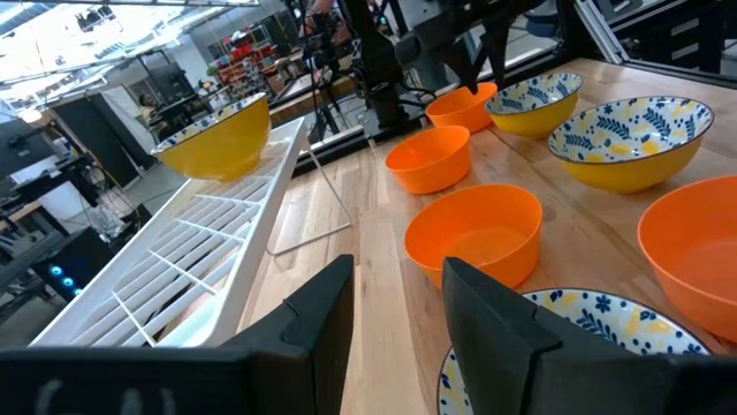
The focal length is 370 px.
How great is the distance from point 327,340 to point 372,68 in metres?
0.673

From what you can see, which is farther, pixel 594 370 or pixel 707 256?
pixel 707 256

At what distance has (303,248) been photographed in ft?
1.685

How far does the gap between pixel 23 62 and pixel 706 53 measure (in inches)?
201.01

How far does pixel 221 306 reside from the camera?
16.3cm

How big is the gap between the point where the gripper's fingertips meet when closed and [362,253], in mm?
335

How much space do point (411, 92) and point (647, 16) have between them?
44.8 cm

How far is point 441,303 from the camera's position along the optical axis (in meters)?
0.326

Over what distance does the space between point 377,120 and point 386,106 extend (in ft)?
0.182

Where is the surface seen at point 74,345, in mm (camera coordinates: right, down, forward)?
(-171, 77, 212)

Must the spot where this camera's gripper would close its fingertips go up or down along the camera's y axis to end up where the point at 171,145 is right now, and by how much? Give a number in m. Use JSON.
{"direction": "up", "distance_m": 0.072}

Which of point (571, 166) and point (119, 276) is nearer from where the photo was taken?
point (119, 276)

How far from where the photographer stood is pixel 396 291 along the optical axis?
1.194 ft

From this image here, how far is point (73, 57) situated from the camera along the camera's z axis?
12.450 feet

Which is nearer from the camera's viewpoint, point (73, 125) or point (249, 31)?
point (73, 125)

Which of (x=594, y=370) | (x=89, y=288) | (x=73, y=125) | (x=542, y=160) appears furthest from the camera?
(x=73, y=125)

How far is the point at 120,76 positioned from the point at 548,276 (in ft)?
16.132

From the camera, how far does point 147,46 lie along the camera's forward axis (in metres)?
4.028

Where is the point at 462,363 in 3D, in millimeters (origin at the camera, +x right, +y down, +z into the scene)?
(22, 37, 90)

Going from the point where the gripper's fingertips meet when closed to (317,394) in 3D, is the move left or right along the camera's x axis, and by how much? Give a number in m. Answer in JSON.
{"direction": "left", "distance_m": 0.019}

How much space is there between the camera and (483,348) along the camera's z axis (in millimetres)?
79

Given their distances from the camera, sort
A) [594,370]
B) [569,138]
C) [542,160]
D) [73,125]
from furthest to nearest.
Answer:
[73,125] > [542,160] > [569,138] > [594,370]

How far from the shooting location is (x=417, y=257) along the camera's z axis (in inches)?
13.69

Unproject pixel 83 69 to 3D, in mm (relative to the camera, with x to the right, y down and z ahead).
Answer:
(-3002, -1471, 3845)

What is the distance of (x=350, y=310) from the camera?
0.091 metres

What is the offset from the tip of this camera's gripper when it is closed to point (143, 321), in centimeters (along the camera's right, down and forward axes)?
(-13.8, 4.3, 9.7)

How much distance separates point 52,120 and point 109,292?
4451 millimetres
